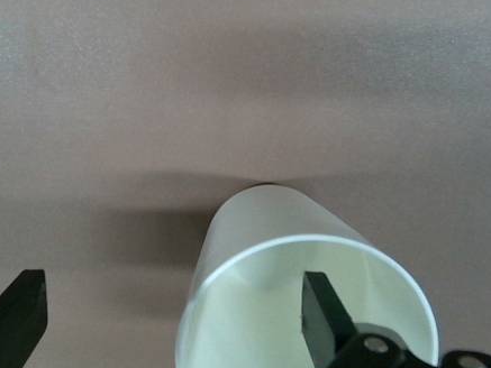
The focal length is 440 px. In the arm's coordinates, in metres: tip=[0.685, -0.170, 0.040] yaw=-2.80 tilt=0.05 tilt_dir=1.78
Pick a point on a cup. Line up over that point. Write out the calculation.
Cup: at (241, 343)
Where the gripper would land: (180, 245)
Error right in the image: about 0.026 m
Error up in the image: about -0.025 m
Image right, in the arm's axes = (cos(yaw), sin(yaw)) = (cos(-2.80), sin(-2.80)) = (-0.942, -0.335)
Image up, in the arm's axes = (-sin(yaw), cos(yaw)) = (0.335, -0.942)
Move = error right * image right + error up * image up = 0.026 * (-0.942, -0.335) + (-0.025) * (0.335, -0.942) = (-0.033, 0.015) m
Goal = tip + move = (0.685, -0.170) + (-0.033, 0.015) = (0.652, -0.155) m
Distance to move = sqrt((-0.033)^2 + 0.015^2) = 0.036 m
Lined up before moving (within 0.02 m)? 0.036 >= 0.02, so no
